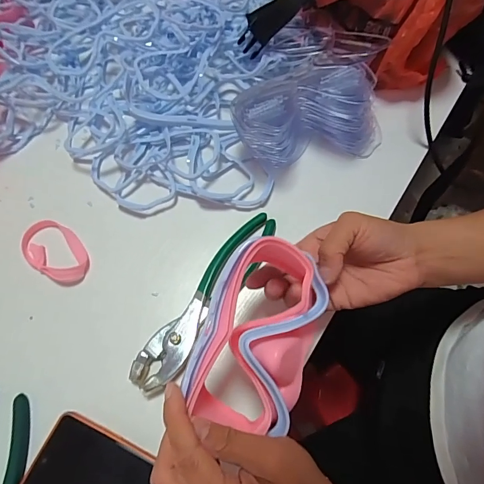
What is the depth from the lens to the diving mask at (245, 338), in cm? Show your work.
Edge pixels: (283, 239), (224, 425)
Real size across the line of sight ~ 14.0 cm
Apparent size = sqrt((283 - 224)**2 + (425 - 239)**2) = 195 px
Focal length ~ 370 px
Depth = focal length * real size / apparent size = 370 * 14.0 / 195 = 26.6 cm
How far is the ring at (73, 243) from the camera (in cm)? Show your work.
Edge pixels: (25, 231), (87, 272)
Real size across the line of sight ~ 7.6 cm
Apparent size = sqrt((87 - 25)**2 + (272 - 231)**2) = 74 px
Depth = focal length * real size / apparent size = 370 * 7.6 / 74 = 38.0 cm
